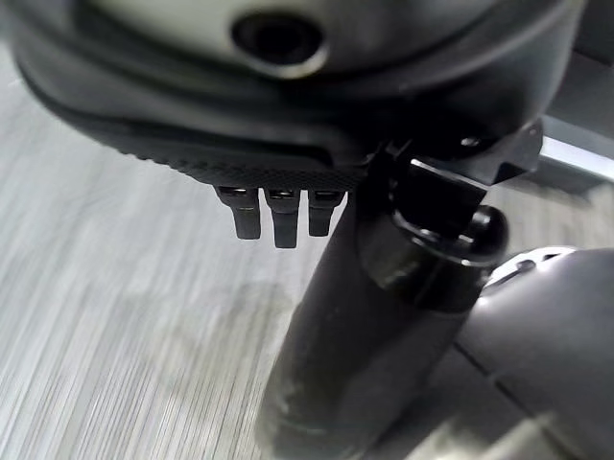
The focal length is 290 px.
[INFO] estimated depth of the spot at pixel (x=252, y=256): 0.54m.
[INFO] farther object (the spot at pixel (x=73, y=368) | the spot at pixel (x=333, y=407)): The spot at pixel (x=73, y=368).
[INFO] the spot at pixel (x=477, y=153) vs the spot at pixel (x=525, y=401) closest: The spot at pixel (x=477, y=153).
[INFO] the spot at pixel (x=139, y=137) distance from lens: 0.06m.
